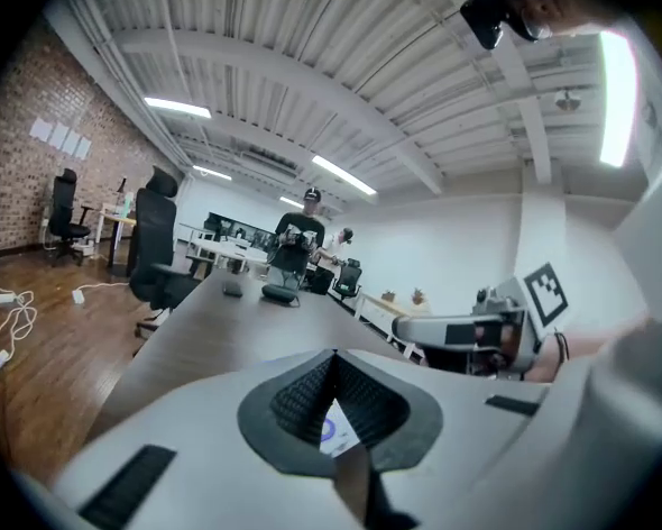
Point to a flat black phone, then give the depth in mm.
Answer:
(232, 293), 652 mm

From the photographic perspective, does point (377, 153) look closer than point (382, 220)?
Yes

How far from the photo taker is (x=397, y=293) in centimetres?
296.7

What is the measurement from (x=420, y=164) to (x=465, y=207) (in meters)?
0.952

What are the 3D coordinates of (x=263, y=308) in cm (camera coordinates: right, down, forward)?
(-27.5, 17.5, 65.0)

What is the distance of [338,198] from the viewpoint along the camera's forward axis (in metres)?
5.073

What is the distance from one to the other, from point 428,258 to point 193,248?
6151mm

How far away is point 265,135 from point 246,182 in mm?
2513

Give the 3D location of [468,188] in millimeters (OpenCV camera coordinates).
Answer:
(2141, -1203, 2080)

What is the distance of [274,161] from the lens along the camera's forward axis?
3694mm

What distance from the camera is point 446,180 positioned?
242.8 cm

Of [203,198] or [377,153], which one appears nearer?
[377,153]

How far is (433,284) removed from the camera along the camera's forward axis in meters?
2.405

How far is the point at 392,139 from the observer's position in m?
1.819

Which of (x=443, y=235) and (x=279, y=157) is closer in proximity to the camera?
(x=443, y=235)

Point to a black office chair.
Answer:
(155, 256)

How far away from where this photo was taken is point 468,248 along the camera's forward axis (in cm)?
202.4

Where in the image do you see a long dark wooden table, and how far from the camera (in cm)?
[230, 336], 38.9 cm

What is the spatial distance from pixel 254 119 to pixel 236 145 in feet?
4.232

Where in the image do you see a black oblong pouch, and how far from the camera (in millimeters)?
(279, 295), 796 millimeters

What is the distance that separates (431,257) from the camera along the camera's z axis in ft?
8.285

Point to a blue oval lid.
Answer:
(334,432)
